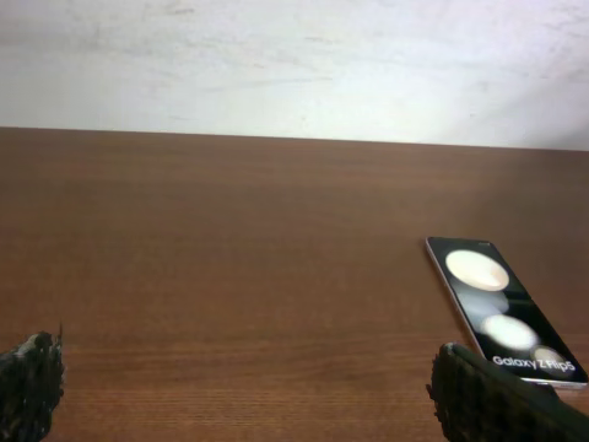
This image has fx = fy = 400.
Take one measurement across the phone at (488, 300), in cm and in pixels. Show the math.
Physical size ≈ 16.6 cm
Edges: (444, 238), (548, 384)
Size in the image = √((548 - 444)² + (384 - 238)²) = 179 px
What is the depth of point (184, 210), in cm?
44.6
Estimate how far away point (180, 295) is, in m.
0.341
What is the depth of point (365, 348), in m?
0.308
